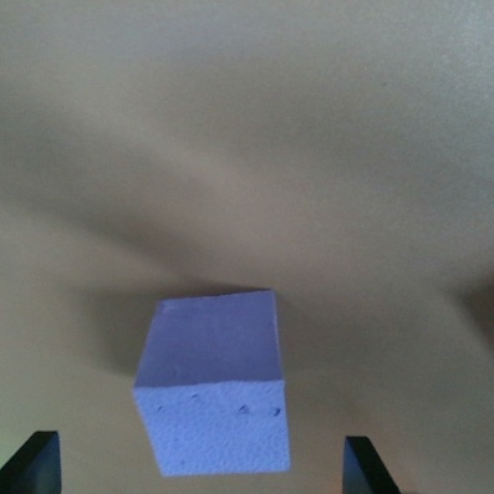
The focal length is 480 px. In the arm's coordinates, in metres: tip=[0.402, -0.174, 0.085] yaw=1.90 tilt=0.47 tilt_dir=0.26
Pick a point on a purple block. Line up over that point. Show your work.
Purple block: pixel (208, 390)
Spot straight below the gripper: (210, 373)
Gap right in the image ≈ -0.001 m
Gap up in the image ≈ -0.002 m
Image right, in the arm's axes = (cos(yaw), sin(yaw)) = (cos(1.90), sin(1.90)) = (-0.323, 0.946)
Image up, in the arm's axes = (-sin(yaw), cos(yaw)) = (-0.946, -0.323)
Move = gap right × image right + gap up × image up = -0.001 × (-0.323, 0.946) + (-0.002) × (-0.946, -0.323) = (0.002, 0.000) m
Goal = tip + move = (0.402, -0.174) + (0.002, 0.000) = (0.404, -0.174) m
Length of the move = √(0.002² + 0.000²) = 0.002 m
Lined up before moving (within 0.02 m)? 0.002 < 0.02, so yes
